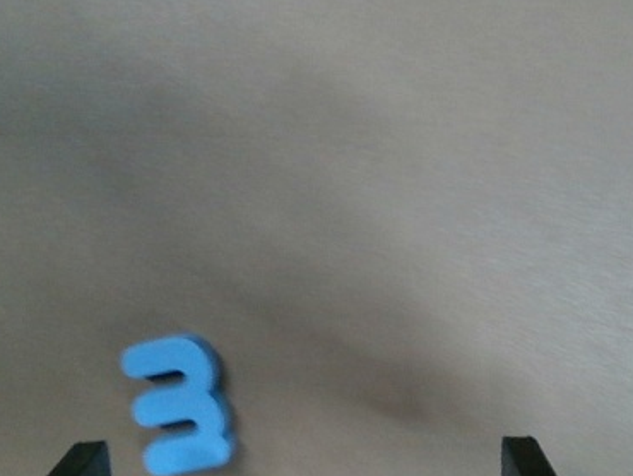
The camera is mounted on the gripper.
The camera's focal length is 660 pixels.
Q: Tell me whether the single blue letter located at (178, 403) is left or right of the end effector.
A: It's left for the single blue letter located at (178, 403).
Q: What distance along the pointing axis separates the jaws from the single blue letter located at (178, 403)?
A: Close to 1.6 centimetres.
